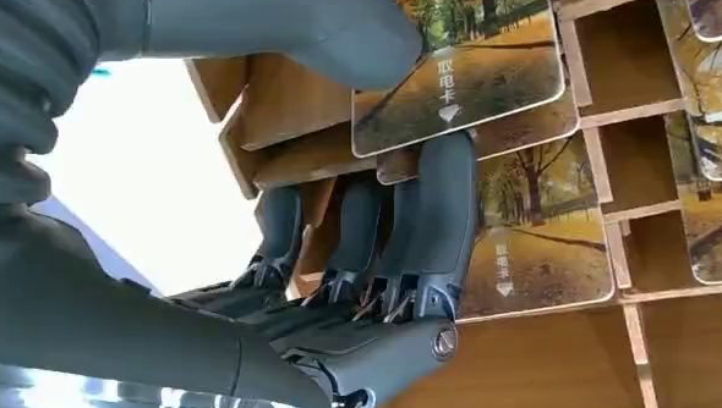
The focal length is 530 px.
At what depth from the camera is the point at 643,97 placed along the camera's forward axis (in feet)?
0.408

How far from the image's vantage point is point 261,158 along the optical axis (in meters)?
0.176

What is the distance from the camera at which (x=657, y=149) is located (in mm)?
138

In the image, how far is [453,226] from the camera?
13.1cm

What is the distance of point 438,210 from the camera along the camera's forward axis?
132 mm

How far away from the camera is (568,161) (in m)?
0.145
